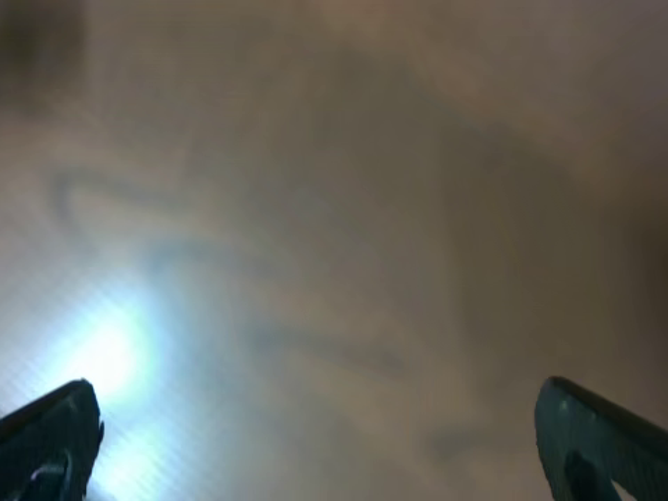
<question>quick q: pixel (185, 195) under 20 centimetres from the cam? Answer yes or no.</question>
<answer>no</answer>
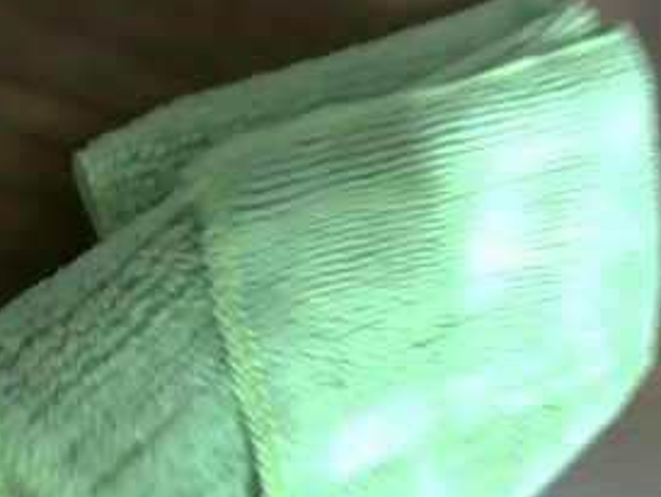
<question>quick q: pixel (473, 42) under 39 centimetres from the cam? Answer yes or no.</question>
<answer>yes</answer>
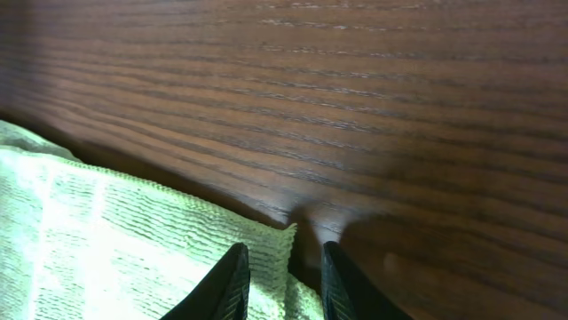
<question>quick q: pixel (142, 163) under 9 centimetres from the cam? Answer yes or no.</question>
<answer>no</answer>
